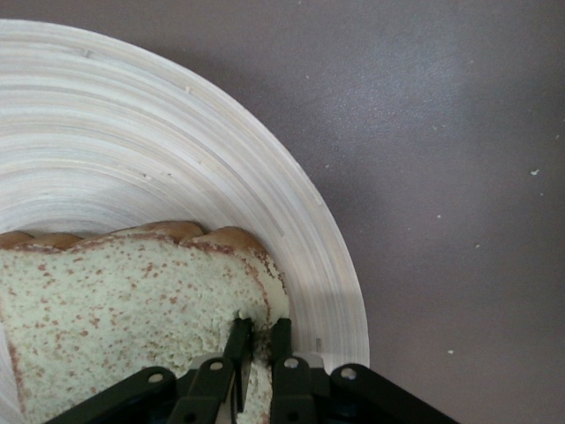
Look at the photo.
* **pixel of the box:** Not in this picture
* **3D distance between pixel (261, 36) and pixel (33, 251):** 15.0 centimeters
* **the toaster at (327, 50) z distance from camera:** Not in view
